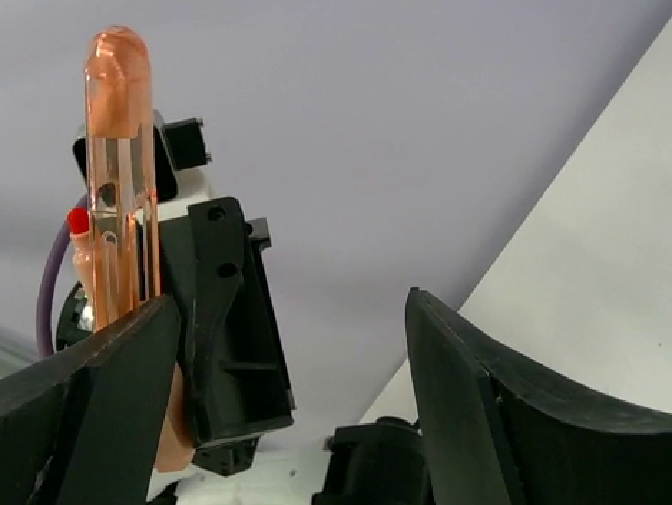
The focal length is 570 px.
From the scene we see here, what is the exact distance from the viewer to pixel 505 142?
0.650 m

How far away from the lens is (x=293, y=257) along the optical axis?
684mm

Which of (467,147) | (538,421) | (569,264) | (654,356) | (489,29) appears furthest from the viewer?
(467,147)

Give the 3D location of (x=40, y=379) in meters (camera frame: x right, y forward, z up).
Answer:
(-0.047, 0.089, -0.020)

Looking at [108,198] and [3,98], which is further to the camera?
[3,98]

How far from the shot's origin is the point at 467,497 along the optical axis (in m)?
0.098

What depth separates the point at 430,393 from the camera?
0.414ft

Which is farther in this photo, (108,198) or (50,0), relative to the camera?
(50,0)

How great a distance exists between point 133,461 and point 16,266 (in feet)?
2.073

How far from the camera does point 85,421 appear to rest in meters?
0.089

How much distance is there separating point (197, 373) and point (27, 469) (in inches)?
4.41

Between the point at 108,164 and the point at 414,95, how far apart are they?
0.530m

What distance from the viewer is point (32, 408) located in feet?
0.251

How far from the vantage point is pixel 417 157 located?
0.649 meters

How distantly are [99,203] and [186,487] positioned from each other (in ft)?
1.391

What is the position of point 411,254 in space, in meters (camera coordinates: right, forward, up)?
(0.091, 0.693, -0.002)

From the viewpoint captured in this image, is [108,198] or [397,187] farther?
[397,187]

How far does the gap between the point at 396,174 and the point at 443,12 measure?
18.0 cm

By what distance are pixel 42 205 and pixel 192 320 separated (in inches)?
19.86

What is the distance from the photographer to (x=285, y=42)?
59.3 centimetres

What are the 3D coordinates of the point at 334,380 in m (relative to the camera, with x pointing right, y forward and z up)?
(-0.003, 0.752, -0.168)

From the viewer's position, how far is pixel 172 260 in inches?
9.22

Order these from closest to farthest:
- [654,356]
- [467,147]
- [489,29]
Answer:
1. [654,356]
2. [489,29]
3. [467,147]
